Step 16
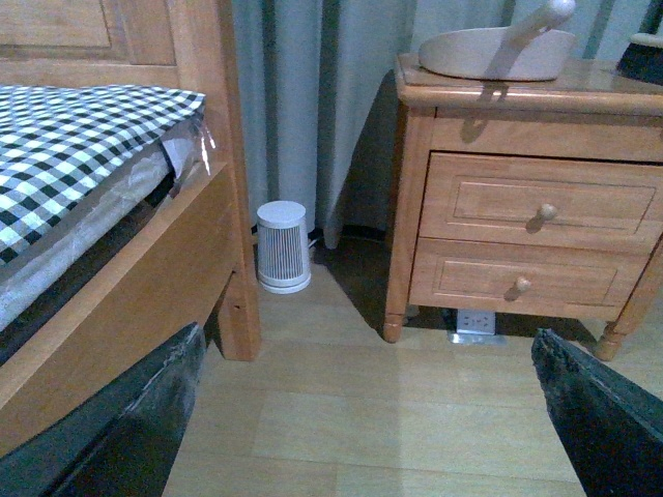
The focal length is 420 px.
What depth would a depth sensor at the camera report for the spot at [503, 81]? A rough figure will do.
58 cm
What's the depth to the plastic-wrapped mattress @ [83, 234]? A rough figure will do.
31 cm
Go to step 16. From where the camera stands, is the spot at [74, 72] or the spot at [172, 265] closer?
the spot at [172, 265]
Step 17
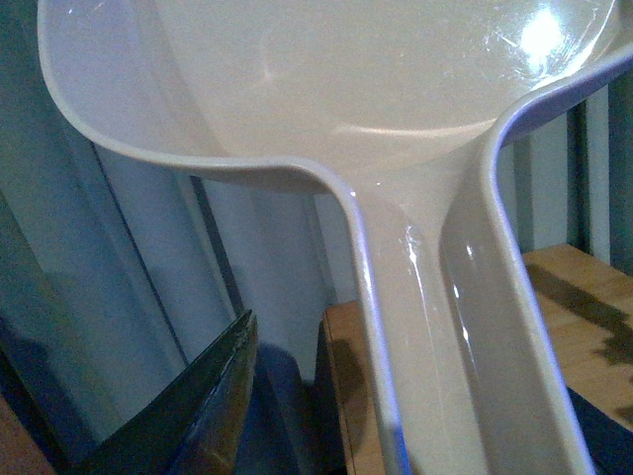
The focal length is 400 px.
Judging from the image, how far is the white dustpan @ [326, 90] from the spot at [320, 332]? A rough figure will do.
66 cm
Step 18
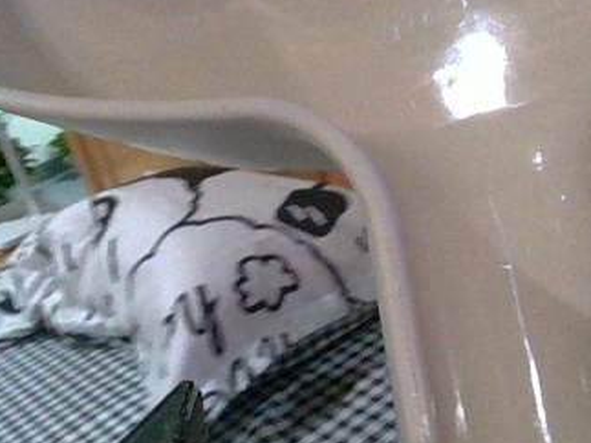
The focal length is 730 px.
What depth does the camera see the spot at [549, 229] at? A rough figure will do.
9 cm
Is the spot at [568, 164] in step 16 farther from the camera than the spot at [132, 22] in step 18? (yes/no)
yes
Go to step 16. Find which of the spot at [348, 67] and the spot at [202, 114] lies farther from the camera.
the spot at [348, 67]
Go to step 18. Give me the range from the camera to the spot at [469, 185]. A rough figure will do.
10 cm
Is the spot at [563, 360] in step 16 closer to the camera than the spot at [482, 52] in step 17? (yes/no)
yes
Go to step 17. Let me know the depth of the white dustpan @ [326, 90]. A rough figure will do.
17 cm
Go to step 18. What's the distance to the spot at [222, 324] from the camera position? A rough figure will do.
64 cm
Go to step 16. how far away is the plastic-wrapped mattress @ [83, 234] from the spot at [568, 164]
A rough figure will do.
62 cm
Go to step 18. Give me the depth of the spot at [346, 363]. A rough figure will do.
76 cm
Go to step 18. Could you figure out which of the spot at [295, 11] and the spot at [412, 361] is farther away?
the spot at [295, 11]
